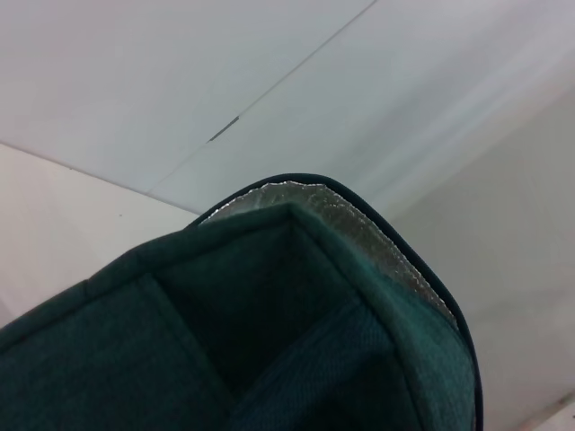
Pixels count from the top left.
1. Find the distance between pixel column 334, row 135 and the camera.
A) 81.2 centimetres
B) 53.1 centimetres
A)
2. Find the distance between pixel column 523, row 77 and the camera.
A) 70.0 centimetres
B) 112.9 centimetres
B)
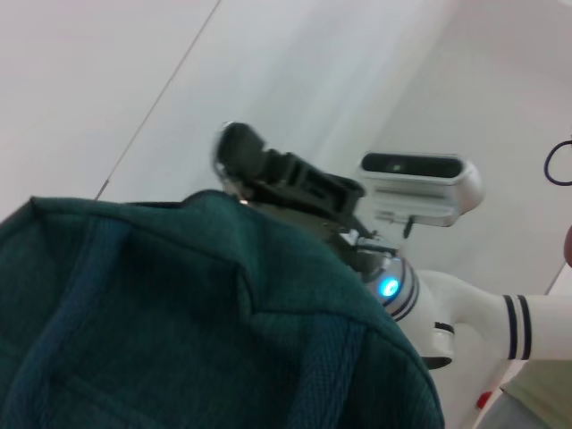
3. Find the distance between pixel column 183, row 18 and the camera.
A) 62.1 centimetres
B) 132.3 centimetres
A)
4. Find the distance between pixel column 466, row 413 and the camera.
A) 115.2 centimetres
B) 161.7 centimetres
B)
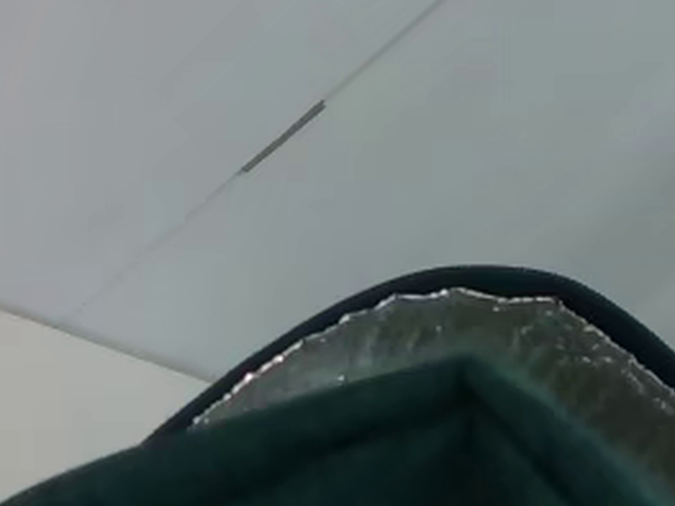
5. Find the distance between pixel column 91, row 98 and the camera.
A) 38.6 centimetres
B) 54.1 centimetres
B)
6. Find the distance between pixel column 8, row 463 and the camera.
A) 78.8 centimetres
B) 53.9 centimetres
B)
